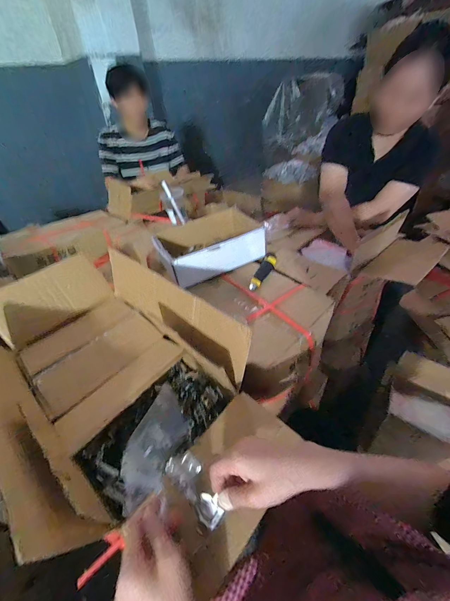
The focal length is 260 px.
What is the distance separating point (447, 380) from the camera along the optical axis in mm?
777

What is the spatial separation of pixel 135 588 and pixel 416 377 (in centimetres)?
90.3

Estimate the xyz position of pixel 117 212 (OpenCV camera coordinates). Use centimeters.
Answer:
(-55.4, -45.7, 134.4)

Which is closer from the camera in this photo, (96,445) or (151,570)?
(151,570)

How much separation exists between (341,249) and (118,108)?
140.2cm

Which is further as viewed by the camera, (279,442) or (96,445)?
(96,445)

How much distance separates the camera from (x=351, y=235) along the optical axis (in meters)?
0.917

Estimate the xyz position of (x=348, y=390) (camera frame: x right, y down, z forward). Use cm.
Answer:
(43.1, 31.4, 90.9)

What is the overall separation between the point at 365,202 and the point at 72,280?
47.70 inches

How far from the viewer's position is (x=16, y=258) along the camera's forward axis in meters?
1.054

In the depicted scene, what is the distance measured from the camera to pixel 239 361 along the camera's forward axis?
0.498m

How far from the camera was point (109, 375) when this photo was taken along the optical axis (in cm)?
58.3

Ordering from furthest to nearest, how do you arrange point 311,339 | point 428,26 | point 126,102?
point 126,102, point 428,26, point 311,339

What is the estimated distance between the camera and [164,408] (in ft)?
2.042

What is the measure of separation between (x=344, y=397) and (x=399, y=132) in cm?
91.8

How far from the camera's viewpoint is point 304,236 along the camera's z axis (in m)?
1.004

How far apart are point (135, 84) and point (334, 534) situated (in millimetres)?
1918

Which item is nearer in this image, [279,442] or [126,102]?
[279,442]

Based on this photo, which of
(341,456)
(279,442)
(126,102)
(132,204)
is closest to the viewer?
(341,456)

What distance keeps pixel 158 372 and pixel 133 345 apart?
0.088 metres

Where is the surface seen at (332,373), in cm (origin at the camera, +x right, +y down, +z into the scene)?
(37.7, 25.7, 91.5)

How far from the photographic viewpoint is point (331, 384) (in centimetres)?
91.2

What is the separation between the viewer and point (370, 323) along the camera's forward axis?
2.974ft
